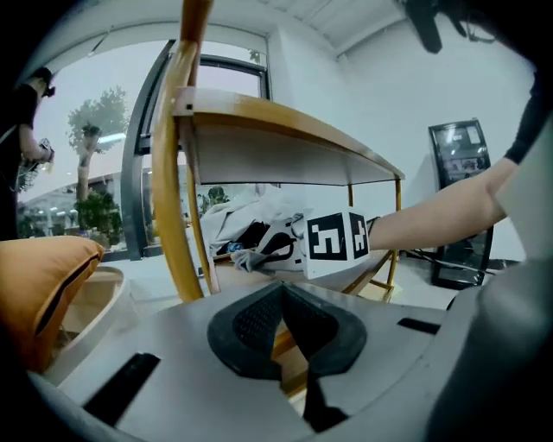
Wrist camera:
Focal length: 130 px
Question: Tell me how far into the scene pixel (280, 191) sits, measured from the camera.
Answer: 656 millimeters

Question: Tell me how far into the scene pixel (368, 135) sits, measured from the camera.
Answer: 844 millimeters

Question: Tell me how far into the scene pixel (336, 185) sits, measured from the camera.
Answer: 577 millimeters

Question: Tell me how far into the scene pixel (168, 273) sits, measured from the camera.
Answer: 408 millimeters

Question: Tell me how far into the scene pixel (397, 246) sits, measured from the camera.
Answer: 162 millimeters

